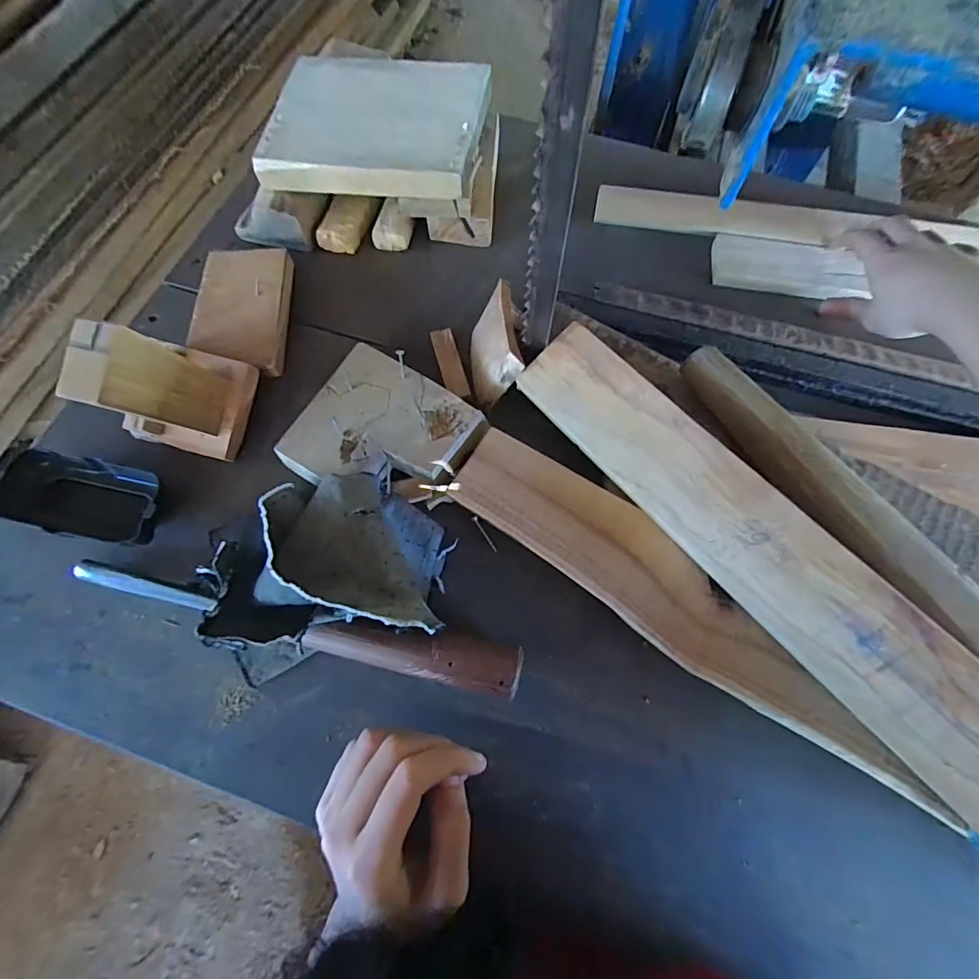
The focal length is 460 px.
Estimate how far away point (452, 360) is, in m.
0.37
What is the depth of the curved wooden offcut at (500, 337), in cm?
34.3
